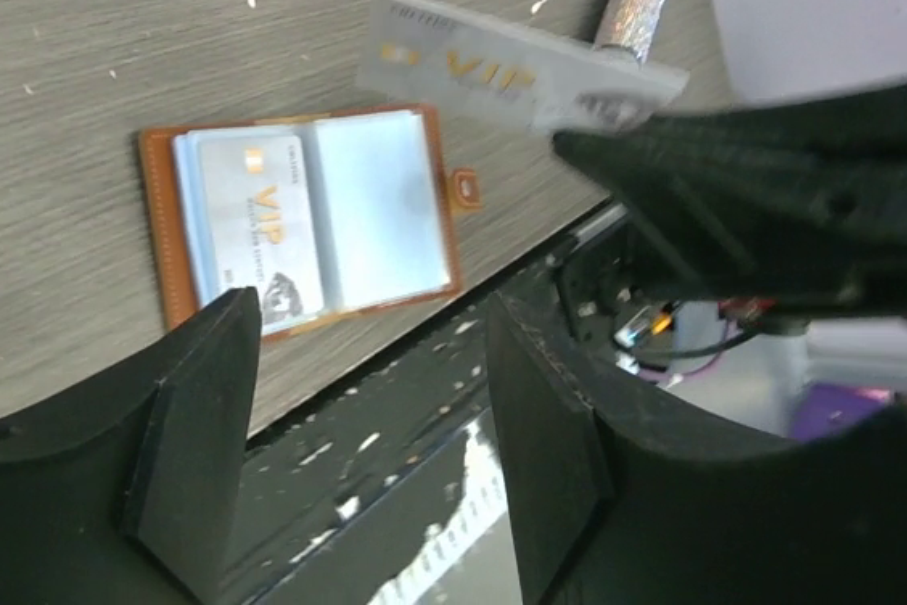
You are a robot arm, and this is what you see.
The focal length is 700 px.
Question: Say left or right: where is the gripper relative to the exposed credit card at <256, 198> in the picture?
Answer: Right.

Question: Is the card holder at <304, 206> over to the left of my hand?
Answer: Yes.

